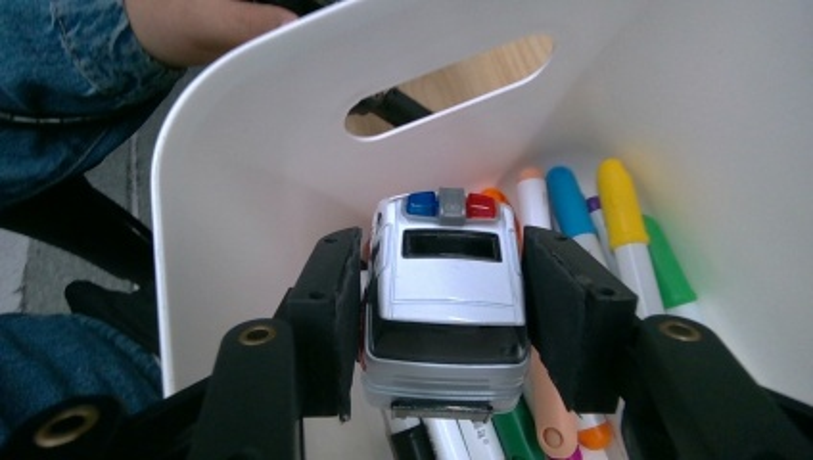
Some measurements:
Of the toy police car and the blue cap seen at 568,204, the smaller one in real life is the blue cap.
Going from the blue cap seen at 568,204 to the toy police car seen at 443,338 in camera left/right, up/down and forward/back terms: 0.074 m to the left, 0.036 m down and 0.123 m back.
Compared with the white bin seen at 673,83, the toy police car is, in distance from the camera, closer.
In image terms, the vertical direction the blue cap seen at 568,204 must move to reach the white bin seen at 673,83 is up.
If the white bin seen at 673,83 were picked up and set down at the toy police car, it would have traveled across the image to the left.
